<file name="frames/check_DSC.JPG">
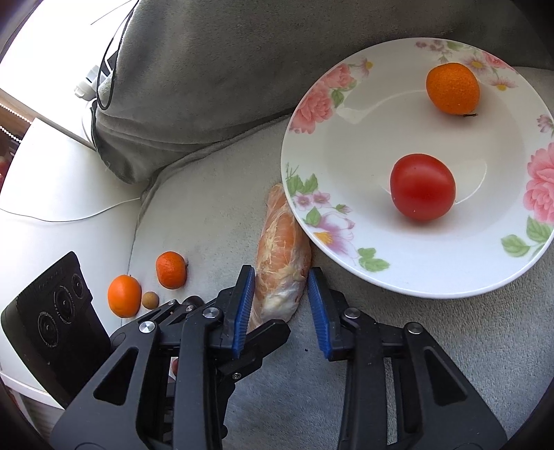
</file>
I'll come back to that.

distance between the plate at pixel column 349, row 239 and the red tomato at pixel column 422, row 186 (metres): 0.04
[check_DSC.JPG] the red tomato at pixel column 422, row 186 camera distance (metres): 0.07
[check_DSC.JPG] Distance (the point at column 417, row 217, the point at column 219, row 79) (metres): 0.18
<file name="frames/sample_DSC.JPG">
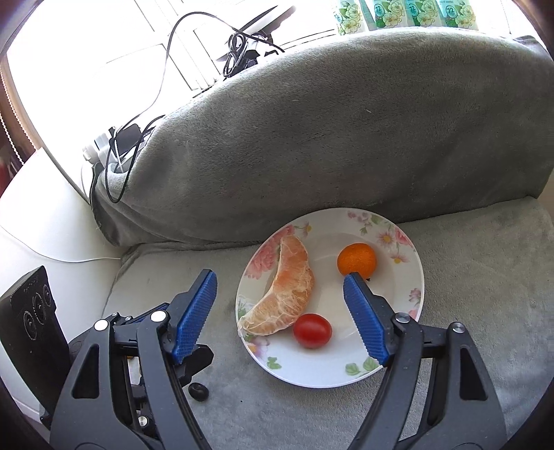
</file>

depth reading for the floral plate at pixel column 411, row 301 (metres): 0.13
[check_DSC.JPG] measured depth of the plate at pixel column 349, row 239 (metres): 0.09
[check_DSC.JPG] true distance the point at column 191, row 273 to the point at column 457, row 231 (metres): 0.22
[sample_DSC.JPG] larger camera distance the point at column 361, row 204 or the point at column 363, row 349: point at column 361, row 204
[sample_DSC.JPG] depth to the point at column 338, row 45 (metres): 0.11
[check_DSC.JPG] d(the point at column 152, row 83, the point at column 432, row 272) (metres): 0.25
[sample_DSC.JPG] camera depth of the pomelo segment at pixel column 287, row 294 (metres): 0.18
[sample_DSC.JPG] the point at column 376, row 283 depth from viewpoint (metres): 0.18
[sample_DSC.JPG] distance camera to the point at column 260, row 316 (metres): 0.17
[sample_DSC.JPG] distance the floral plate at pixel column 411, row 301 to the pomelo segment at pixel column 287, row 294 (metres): 0.11
